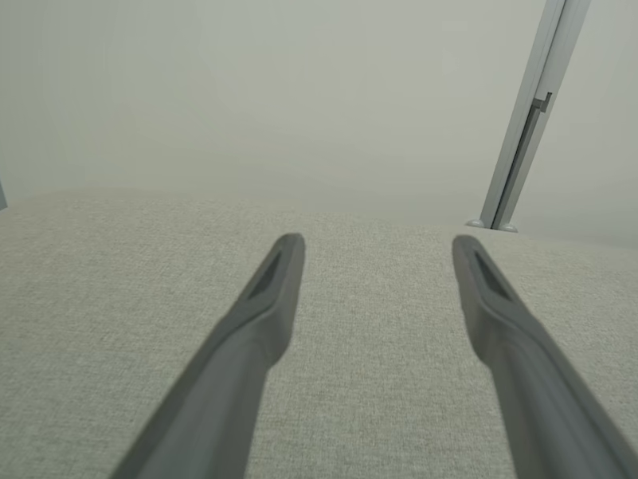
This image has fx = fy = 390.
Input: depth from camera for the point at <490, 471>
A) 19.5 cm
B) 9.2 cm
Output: A
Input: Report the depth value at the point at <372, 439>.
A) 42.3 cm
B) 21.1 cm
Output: B
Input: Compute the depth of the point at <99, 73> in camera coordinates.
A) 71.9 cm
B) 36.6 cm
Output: A
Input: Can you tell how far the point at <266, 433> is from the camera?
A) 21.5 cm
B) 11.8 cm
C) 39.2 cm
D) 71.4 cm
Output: A
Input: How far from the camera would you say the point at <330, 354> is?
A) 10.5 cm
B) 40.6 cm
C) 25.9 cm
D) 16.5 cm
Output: C
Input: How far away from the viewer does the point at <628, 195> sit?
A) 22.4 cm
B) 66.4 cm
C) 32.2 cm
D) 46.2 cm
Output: B
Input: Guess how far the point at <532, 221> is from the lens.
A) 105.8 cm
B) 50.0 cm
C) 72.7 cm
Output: C
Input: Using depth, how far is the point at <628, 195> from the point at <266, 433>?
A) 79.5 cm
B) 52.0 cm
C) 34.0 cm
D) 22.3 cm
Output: A
